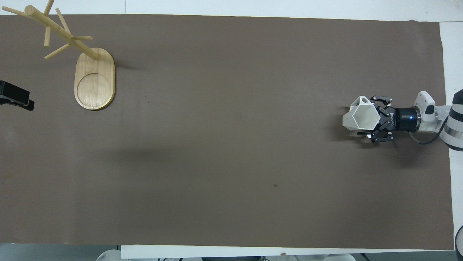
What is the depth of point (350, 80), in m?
0.87
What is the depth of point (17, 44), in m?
0.88
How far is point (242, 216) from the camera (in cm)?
82.9
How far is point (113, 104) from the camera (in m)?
0.85
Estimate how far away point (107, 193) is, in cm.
82.0
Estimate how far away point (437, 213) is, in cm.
83.5
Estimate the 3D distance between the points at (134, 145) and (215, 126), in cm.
28.5
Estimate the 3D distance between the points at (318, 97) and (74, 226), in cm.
92.5
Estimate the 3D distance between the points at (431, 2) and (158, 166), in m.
1.14
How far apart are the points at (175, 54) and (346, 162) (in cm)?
70.7
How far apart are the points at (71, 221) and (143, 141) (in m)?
0.34
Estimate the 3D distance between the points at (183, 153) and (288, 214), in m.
0.41
